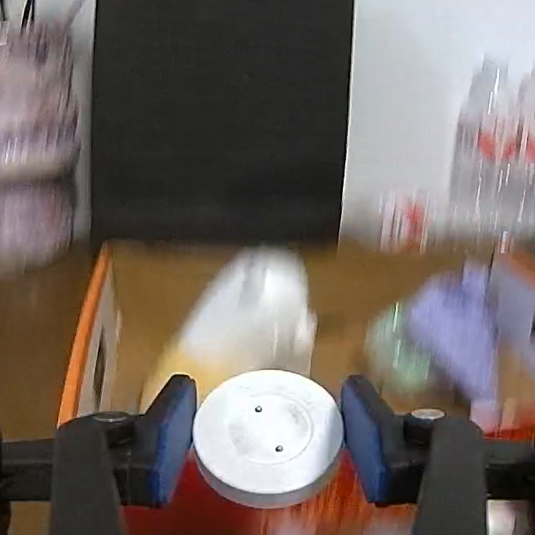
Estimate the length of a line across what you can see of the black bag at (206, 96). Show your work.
Physical size ≈ 25.2 cm
Endpoints: (90, 94), (349, 100)
Apparent size = √((349 - 90)² + (100 - 94)²) = 259 px
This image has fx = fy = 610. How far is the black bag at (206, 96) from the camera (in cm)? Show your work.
Depth = focal length · physical size / apparent size = 610 · 25.2 / 259 = 59.4 cm
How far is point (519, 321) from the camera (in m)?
0.460
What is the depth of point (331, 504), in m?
0.274
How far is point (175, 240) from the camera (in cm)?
60.4
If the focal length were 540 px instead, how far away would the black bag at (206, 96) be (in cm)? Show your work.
Depth = focal length · physical size / apparent size = 540 · 25.2 / 259 = 52.5 cm
